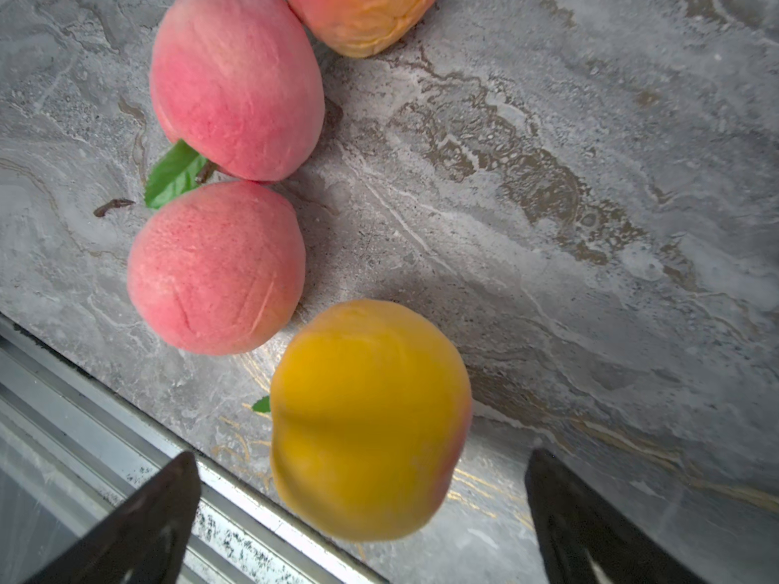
Question: Keeping the orange-yellow peach @ x=359, y=21 visible while masking the big pink peach @ x=237, y=95, from which side of the image should a card slide in: left or right?
1) right
2) left
Answer: 2

Question: If the image is cropped to the columns between its left edge and the big pink peach @ x=237, y=95's center, is the orange-yellow peach @ x=359, y=21's center inside the crop?
1) yes
2) no
Answer: 2

